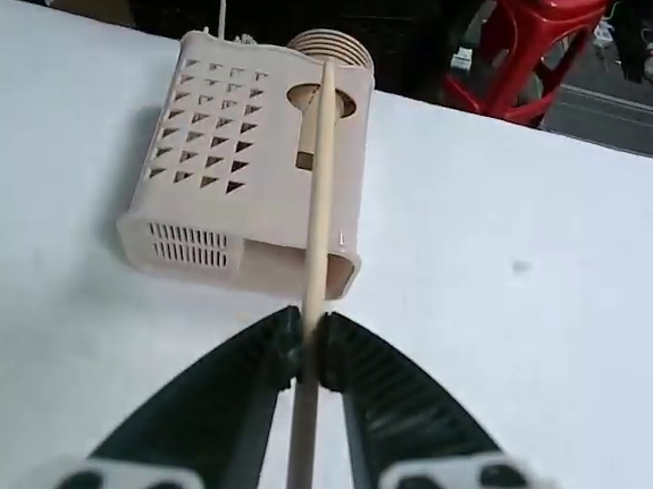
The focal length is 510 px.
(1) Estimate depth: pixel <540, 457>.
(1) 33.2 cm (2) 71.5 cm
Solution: 1
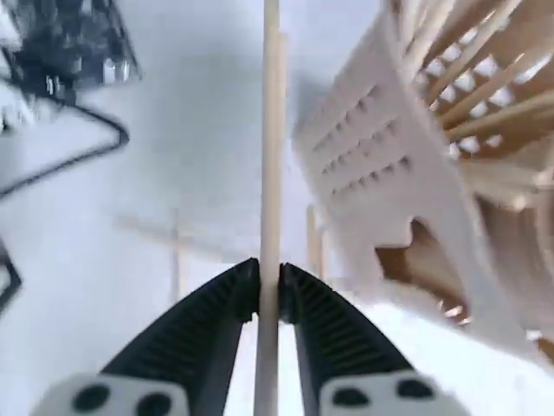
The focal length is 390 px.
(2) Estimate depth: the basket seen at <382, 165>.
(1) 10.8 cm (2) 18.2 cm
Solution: 2
